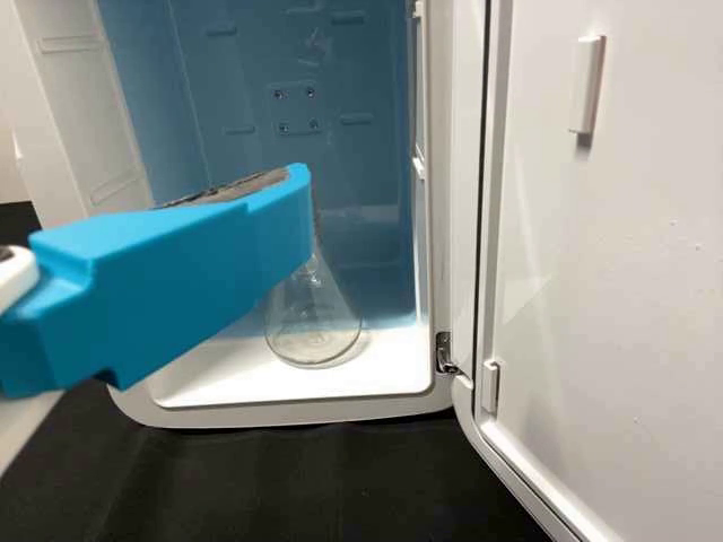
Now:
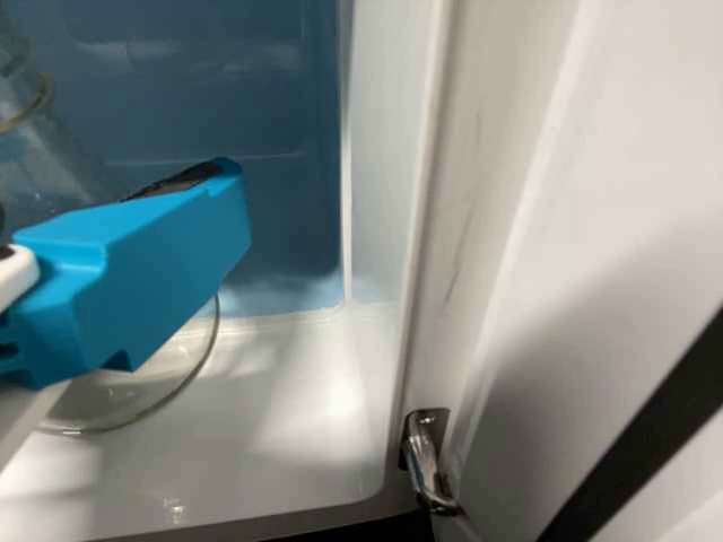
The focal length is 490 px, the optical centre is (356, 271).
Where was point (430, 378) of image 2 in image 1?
[444, 313]
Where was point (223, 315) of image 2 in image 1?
[362, 329]
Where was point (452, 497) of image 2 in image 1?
[455, 365]
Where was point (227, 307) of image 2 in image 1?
[362, 325]
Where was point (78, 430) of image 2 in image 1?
[301, 364]
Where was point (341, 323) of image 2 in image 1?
[418, 331]
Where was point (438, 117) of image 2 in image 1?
[433, 224]
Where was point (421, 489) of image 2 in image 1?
[444, 363]
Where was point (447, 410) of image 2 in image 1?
[451, 327]
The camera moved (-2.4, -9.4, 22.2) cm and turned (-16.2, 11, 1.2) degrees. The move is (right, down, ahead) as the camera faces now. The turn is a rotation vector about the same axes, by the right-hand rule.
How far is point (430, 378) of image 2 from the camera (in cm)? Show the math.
Match in image 1: (444, 313)
Lens distortion: small
Without the rotation = (444, 313) rotated by (16.2, -11, -1.2) degrees = (348, 172)
Disparity in y = 172 − 378 = -206 px
Pixels from centre = 172 − 271 = -99 px
Depth = (focal length × move down − pixels from centre × move ahead) / disparity = (490 × (-9.4) − (-99) × 22.2) / (-206) = (-4606 − (-2197.8)) / (-206) = -2408.2 / (-206) = 11.7 cm
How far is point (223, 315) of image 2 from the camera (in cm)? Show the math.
Match in image 1: (362, 329)
Lens distortion: small
Without the rotation = (362, 329) rotated by (16.2, -11, -1.2) degrees = (266, 190)
Disparity in y = 190 − 315 = -125 px
Pixels from centre = 190 − 271 = -81 px
Depth = (focal length × move down − pixels from centre × move ahead) / disparity = (490 × (-9.4) − (-81) × 22.2) / (-125) = (-4606 − (-1798.2)) / (-125) = -2807.8 / (-125) = 22.5 cm
